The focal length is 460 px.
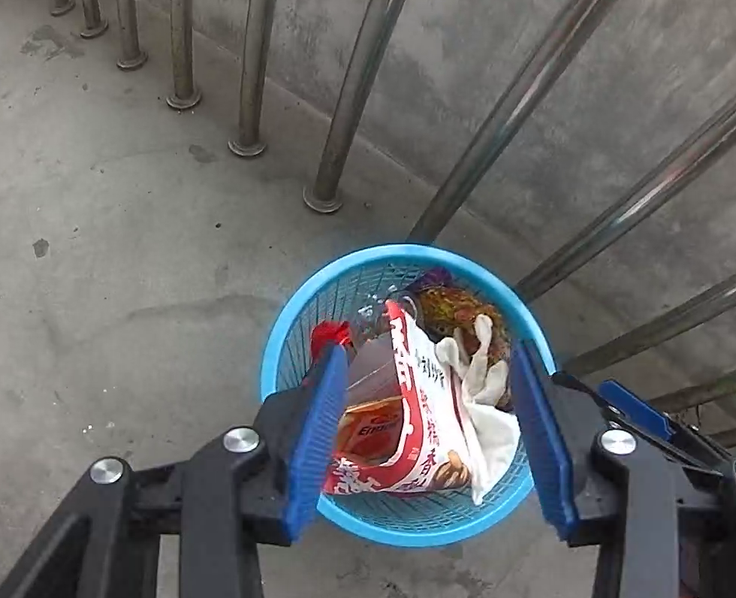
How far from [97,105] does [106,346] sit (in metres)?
0.389

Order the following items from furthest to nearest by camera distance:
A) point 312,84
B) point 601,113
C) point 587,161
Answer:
point 312,84
point 587,161
point 601,113

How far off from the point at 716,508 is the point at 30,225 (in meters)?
0.713

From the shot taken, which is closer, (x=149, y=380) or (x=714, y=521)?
(x=714, y=521)

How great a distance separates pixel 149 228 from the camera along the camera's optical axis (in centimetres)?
56.2

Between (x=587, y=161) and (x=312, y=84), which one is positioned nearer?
(x=587, y=161)

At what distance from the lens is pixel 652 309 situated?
0.600 meters

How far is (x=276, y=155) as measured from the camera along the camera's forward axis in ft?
2.128

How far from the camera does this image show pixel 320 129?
2.239 feet

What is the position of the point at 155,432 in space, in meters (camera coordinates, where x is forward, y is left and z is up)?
(0.482, 0.248, -0.158)

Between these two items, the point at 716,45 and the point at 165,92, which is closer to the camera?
the point at 716,45

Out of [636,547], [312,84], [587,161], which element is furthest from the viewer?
[312,84]

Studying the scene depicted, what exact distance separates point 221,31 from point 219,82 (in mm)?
86

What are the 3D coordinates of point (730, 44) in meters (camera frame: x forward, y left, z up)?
(0.277, -0.330, 0.226)

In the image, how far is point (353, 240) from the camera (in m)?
0.633

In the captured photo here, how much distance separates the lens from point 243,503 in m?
0.071

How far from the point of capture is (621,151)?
1.467 ft

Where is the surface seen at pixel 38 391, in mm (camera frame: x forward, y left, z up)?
(453, 405, -125)

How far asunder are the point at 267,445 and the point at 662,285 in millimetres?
638

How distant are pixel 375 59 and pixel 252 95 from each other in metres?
0.206

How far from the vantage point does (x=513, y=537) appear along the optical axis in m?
0.538

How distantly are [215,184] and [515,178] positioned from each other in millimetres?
410

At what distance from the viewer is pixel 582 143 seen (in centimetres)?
47.2
